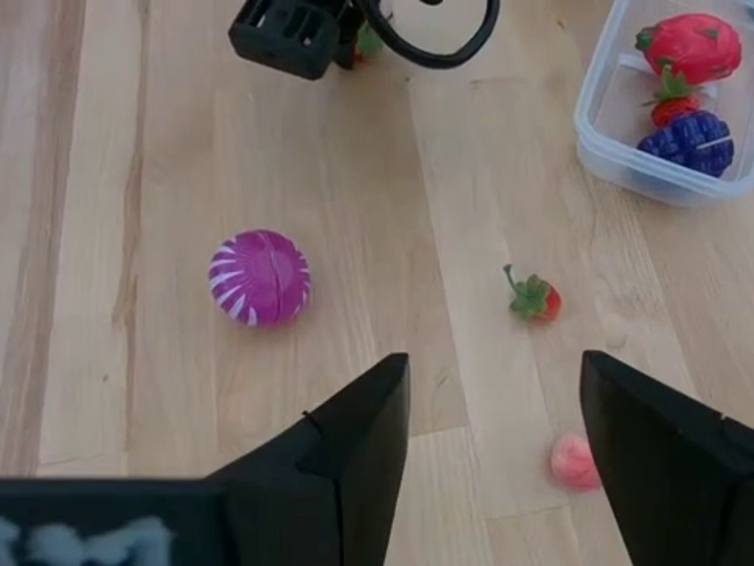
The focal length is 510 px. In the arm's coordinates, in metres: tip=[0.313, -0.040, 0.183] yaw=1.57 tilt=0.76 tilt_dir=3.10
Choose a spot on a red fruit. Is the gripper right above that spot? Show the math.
Red fruit: at (688, 44)
Going straight down, the gripper lands at: (451, 454)
Error right in the picture ≈ 0.163 m
Error up in the picture ≈ 0.270 m
Picture right, in the arm's axes = (cos(yaw), sin(yaw)) = (cos(1.57), sin(1.57)) = (0.001, 1.000)
Picture up, in the arm's axes = (-sin(yaw), cos(yaw)) = (-1.000, 0.001)
Move = error right × picture right + error up × picture up = 0.163 × (0.001, 1.000) + 0.270 × (-1.000, 0.001) = (-0.270, 0.163) m
Goal = tip + move = (0.313, -0.040) + (-0.270, 0.163) = (0.043, 0.123) m
Distance to move = √((-0.270)² + 0.163²) = 0.315 m
Lined up (within 0.02 m)? 0.315 ≥ 0.02, so no
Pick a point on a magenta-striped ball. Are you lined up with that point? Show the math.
Magenta-striped ball: at (259, 269)
Going straight down, the gripper lands at: (451, 454)
Error right in the picture ≈ -0.107 m
Error up in the picture ≈ 0.090 m
Picture right, in the arm's axes = (cos(yaw), sin(yaw)) = (cos(1.57), sin(1.57)) = (0.001, 1.000)
Picture up, in the arm's axes = (-sin(yaw), cos(yaw)) = (-1.000, 0.001)
Move = error right × picture right + error up × picture up = -0.107 × (0.001, 1.000) + 0.090 × (-1.000, 0.001) = (-0.090, -0.107) m
Goal = tip + move = (0.313, -0.040) + (-0.090, -0.107) = (0.223, -0.147) m
Distance to move = √((-0.090)² + (-0.107)²) = 0.140 m
Lined up (within 0.02 m)? 0.140 ≥ 0.02, so no
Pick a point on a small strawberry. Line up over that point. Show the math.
Small strawberry: at (534, 304)
Going straight down, the gripper lands at: (451, 454)
Error right in the picture ≈ 0.049 m
Error up in the picture ≈ 0.085 m
Picture right, in the arm's axes = (cos(yaw), sin(yaw)) = (cos(1.57), sin(1.57)) = (0.001, 1.000)
Picture up, in the arm's axes = (-sin(yaw), cos(yaw)) = (-1.000, 0.001)
Move = error right × picture right + error up × picture up = 0.049 × (0.001, 1.000) + 0.085 × (-1.000, 0.001) = (-0.085, 0.049) m
Goal = tip + move = (0.313, -0.040) + (-0.085, 0.049) = (0.228, 0.009) m
Distance to move = √((-0.085)² + 0.049²) = 0.098 m
Lined up already (within 0.02 m)? 0.098 ≥ 0.02, so no
